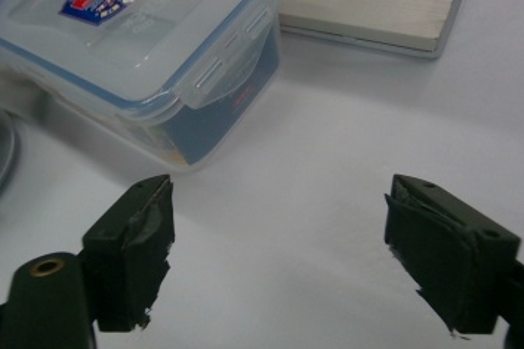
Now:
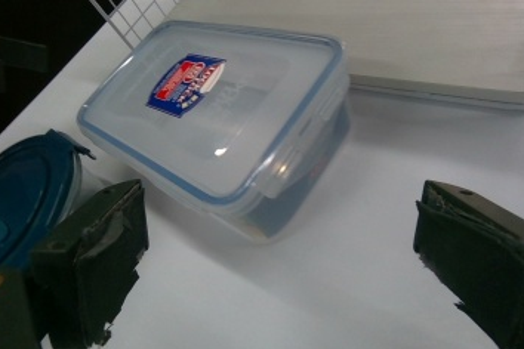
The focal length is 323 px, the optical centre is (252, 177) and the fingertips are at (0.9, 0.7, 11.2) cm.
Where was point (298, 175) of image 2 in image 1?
[222, 92]
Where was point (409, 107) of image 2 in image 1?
[335, 51]
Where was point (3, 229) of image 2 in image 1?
out of view
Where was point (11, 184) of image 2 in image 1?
out of view
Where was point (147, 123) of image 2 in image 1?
[59, 31]
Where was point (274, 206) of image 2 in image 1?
[195, 127]
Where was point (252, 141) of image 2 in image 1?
[174, 50]
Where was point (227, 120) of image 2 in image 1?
[149, 29]
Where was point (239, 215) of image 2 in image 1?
[155, 123]
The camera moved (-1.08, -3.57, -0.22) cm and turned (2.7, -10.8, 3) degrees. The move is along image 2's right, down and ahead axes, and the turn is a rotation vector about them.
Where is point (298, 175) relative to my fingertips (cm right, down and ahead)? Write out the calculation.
In image 1: (222, 92)
Lens distortion: small
Corrected for the turn = (222, 92) rotated by (-2.7, 10.8, -3) degrees = (279, 108)
Disparity in y = 108 - 175 = -67 px
Pixels from centre = 108 - 177 = -69 px
Depth = (focal length * move down - pixels from centre * move ahead) / disparity = (323 * (-3.57) - (-69) * (-0.22)) / (-67) = (-1153.11 - 15.18) / (-67) = -1168.29 / (-67) = 17.4 cm
Right of the camera = (x - centre x) * depth / focal length = (298 - 252) * 17.4 / 323 = 2.5 cm
Down from the camera = (y - centre y) * depth / focal length = (175 - 177) * 17.4 / 323 = -0.1 cm
Offset = (right, down, depth) - fingertips = (2.5, -0.1, 17.4) - (0.9, 0.7, 11.2) = (1.6, -0.8, 6.2) cm
Between the fingers? no
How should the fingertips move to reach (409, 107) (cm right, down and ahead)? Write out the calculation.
In image 1: (335, 51)
Lens distortion: small
Corrected for the turn = (335, 51) rotated by (-2.7, 10.8, -3) degrees = (395, 54)
Disparity in y = 54 - 107 = -53 px
Pixels from centre = 54 - 177 = -123 px
Depth = (focal length * move down - pixels from centre * move ahead) / disparity = (323 * (-3.57) - (-123) * (-0.22)) / (-53) = (-1153.11 - 27.06) / (-53) = -1180.17 / (-53) = 22.3 cm
Right of the camera = (x - centre x) * depth / focal length = (409 - 252) * 22.3 / 323 = 10.8 cm
Down from the camera = (y - centre y) * depth / focal length = (107 - 177) * 22.3 / 323 = -4.8 cm
Offset = (right, down, depth) - fingertips = (10.8, -4.8, 22.3) - (0.9, 0.7, 11.2) = (9.9, -5.5, 11.1) cm
Between the fingers? no
